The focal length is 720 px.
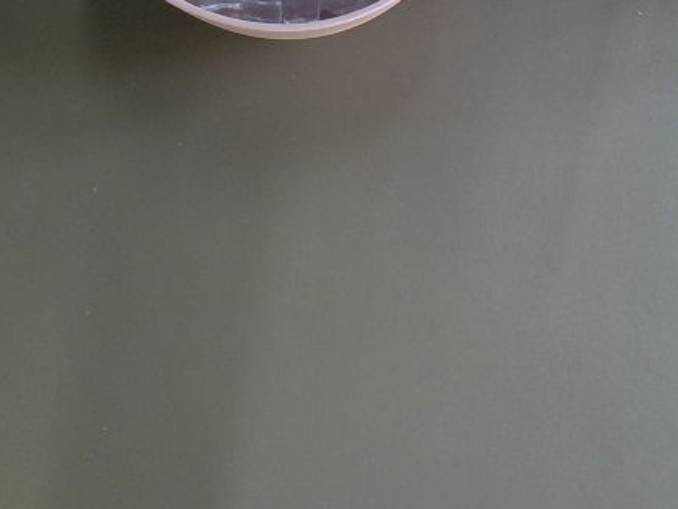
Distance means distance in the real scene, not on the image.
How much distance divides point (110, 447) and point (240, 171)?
0.551 ft

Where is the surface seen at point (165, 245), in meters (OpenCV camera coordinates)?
(-0.098, -0.006, 0.416)

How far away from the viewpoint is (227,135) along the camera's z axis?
41.7cm

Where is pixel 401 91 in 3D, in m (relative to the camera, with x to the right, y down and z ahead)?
(0.036, -0.095, 0.417)

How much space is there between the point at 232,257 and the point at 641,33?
0.904 feet

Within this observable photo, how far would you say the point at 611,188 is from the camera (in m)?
0.415

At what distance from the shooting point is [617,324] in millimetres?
414

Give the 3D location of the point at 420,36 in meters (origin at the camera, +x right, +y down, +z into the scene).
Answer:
(0.048, -0.128, 0.417)

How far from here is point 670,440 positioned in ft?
1.355

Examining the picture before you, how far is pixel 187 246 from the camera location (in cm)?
41.6

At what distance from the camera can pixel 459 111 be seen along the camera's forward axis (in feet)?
1.366

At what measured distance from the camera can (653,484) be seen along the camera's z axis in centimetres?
41.3

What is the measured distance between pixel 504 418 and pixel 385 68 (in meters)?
0.214

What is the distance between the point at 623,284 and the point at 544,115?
0.110m

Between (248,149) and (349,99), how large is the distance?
6.5cm

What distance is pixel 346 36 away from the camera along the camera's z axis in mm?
417

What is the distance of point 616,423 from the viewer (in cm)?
41.3

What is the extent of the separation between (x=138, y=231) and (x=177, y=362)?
7.7 centimetres
